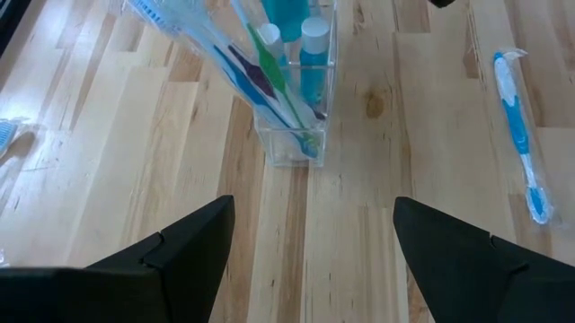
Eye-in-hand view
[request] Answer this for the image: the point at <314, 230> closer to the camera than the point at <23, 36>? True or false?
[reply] true
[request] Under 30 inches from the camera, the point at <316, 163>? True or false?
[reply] true
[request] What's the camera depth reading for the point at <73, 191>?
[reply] 11.9 inches
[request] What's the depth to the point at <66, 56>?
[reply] 14.8 inches
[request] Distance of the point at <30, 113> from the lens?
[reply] 13.5 inches
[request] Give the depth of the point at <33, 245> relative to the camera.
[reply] 11.2 inches
